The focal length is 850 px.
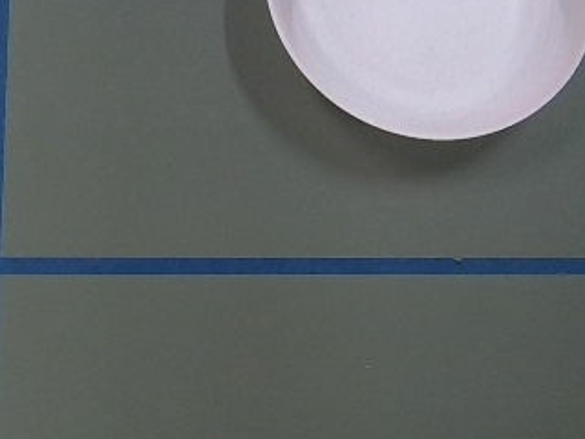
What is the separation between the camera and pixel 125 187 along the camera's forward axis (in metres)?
0.484

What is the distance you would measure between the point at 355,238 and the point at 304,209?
0.113 feet

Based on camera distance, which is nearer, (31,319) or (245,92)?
(31,319)

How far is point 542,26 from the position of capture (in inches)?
20.87

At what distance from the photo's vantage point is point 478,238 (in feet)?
1.671

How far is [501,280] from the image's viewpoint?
507 mm

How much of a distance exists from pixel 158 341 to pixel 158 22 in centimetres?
18.8

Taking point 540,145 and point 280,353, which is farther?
point 540,145

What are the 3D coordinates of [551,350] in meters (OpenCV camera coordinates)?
(0.150, 0.076, 0.504)

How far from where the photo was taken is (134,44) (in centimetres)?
49.9

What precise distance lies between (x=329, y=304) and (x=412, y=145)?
0.108m

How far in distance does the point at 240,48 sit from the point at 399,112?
0.102m

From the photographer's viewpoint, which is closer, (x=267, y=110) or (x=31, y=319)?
(x=31, y=319)

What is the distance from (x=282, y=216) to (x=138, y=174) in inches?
3.43

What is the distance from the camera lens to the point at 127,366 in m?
0.467

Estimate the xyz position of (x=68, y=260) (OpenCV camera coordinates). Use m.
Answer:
(-0.127, 0.023, 0.472)

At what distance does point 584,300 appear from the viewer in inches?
20.17

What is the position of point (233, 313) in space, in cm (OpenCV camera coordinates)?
(-3.4, 5.4, 48.1)

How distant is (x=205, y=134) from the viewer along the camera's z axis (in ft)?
1.627

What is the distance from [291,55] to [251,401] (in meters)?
0.197

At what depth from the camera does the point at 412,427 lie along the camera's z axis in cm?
48.5
